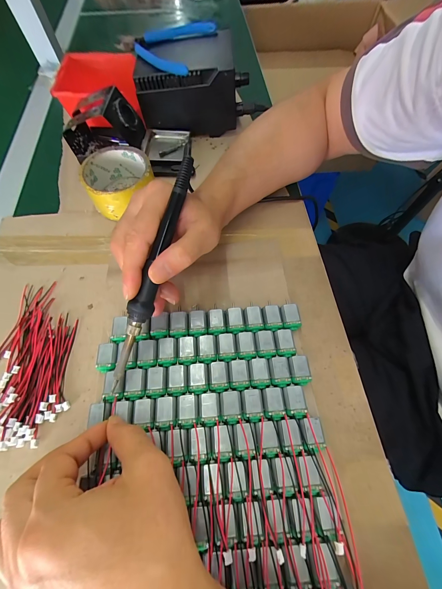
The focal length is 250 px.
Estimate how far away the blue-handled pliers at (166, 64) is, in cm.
35.3
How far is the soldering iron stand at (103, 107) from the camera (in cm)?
35.7
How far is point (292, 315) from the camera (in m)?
0.26
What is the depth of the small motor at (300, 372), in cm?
24.3
